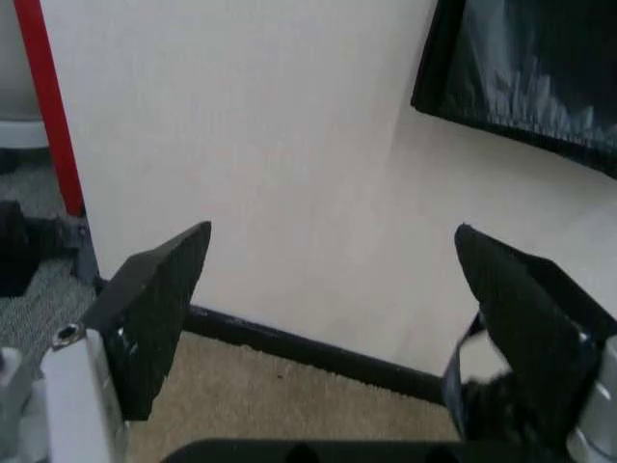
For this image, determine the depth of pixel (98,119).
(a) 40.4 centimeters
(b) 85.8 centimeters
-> a
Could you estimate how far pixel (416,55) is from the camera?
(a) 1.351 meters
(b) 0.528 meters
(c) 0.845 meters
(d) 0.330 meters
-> d
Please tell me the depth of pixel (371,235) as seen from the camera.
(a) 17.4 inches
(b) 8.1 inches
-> a
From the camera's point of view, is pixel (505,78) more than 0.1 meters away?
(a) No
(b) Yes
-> b
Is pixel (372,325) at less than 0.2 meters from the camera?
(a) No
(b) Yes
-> a
